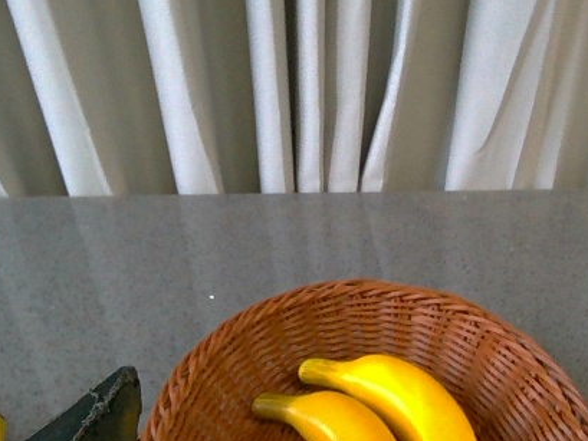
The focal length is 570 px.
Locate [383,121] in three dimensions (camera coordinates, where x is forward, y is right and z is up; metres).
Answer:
(0.617, 0.096, 0.106)

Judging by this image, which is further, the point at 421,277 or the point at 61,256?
the point at 61,256

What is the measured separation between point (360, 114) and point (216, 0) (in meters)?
0.188

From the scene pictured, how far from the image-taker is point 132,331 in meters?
0.479

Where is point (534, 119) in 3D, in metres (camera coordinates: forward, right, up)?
(0.594, 0.253, 0.106)

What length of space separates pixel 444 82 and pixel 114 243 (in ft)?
1.266

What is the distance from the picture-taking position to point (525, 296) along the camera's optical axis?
487mm

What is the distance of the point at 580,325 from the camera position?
45.1 cm

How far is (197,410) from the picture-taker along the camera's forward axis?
1.089ft

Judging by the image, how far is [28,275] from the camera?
1.840ft

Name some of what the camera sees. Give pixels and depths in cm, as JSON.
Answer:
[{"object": "basket", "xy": [230, 368], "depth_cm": 36.2}]

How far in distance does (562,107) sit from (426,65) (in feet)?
0.500

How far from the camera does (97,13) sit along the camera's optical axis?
24.70 inches

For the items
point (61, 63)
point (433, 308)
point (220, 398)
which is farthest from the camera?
point (61, 63)

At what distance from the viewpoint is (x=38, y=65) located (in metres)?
0.621

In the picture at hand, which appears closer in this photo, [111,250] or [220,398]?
[220,398]

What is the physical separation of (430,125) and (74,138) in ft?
1.316

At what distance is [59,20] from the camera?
23.53 inches
